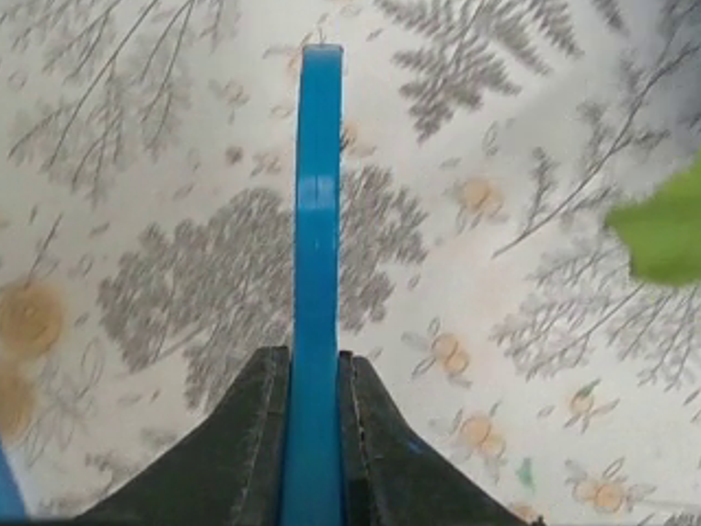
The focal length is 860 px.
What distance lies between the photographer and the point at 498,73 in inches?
12.48

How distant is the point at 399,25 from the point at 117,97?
0.11 metres

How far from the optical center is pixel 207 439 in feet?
0.33

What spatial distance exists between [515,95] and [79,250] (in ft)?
0.58

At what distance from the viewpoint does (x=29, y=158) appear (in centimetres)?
32.6

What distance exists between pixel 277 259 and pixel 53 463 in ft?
0.42

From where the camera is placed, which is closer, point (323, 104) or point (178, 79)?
point (323, 104)

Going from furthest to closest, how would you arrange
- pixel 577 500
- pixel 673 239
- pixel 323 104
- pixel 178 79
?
pixel 577 500 → pixel 178 79 → pixel 673 239 → pixel 323 104

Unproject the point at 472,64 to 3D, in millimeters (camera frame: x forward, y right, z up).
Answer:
(317, 44, 72)

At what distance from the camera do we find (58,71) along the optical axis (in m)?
0.32

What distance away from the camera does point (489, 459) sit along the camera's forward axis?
34.4 centimetres

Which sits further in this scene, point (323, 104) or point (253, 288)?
point (253, 288)

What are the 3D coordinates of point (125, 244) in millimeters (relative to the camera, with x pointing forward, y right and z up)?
(332, -87, 7)

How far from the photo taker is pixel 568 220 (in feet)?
1.07

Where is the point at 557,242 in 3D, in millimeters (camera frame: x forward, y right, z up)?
(328, 78, 8)

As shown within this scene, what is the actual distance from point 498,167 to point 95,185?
0.15 metres

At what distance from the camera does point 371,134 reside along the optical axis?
1.056ft

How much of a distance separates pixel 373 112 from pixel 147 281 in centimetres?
10.9

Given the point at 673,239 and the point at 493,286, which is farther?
the point at 493,286

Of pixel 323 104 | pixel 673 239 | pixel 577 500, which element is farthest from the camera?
pixel 577 500

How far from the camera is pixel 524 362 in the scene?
33.7 cm

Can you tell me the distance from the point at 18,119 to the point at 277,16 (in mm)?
106

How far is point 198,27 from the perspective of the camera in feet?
1.04
